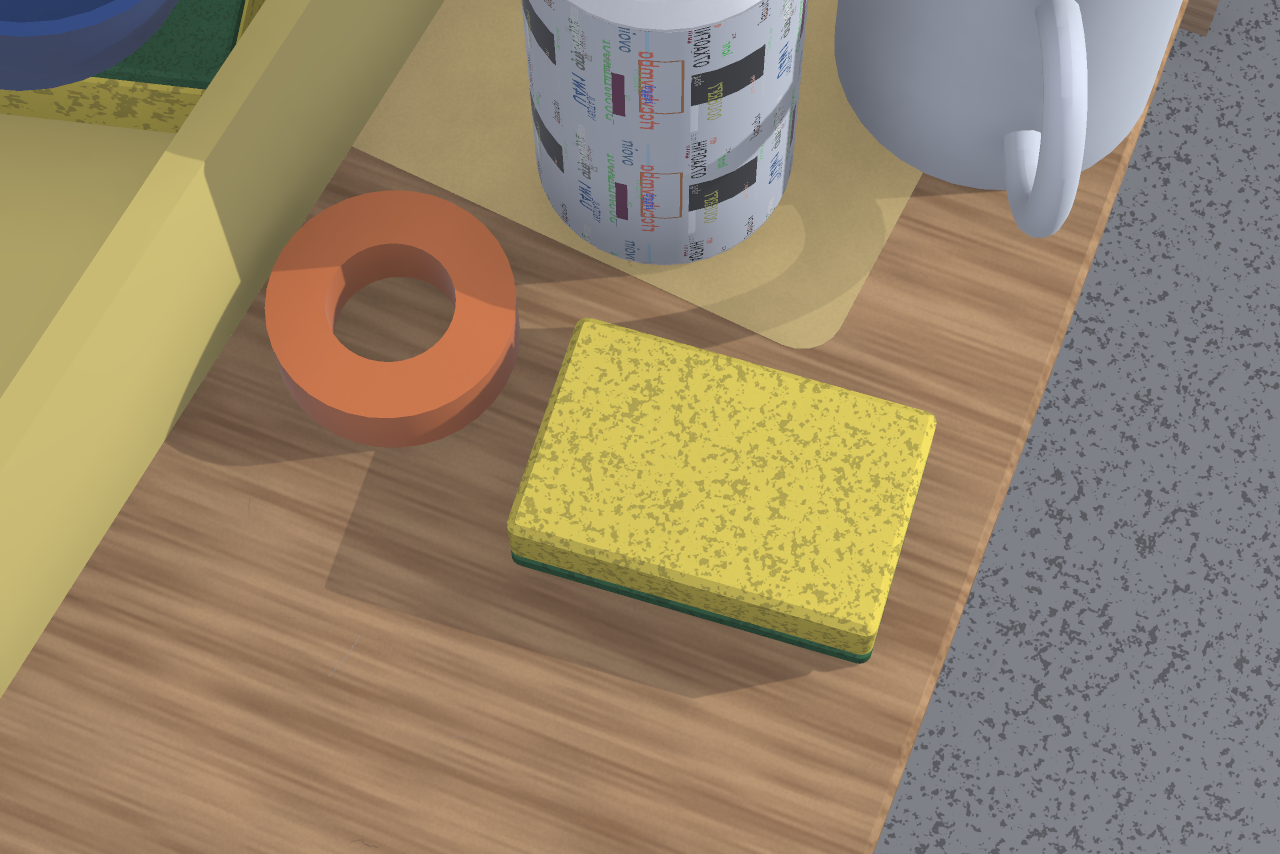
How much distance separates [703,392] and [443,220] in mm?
81

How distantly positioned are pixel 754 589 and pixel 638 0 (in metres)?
0.141

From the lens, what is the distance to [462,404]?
0.637m

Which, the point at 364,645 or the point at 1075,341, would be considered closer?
the point at 364,645

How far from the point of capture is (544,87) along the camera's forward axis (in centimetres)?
60.9

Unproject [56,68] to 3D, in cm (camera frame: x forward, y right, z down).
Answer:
(60.3, -13.4, -8.2)

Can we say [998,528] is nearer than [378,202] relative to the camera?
No

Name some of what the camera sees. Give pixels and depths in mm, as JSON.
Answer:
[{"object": "mug", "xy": [988, 88], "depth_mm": 627}]

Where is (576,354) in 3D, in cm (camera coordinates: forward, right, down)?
(63.0, -1.5, -1.7)

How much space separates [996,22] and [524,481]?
0.153m

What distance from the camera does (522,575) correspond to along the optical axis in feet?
2.081

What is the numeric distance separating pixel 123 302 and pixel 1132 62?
245 mm

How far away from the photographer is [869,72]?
65.6cm

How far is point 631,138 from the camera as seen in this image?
60.2 cm

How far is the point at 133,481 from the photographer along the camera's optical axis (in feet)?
2.103

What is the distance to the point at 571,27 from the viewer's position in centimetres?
56.8

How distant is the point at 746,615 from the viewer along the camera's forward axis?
61.7 centimetres

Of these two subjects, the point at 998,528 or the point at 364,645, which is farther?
the point at 998,528
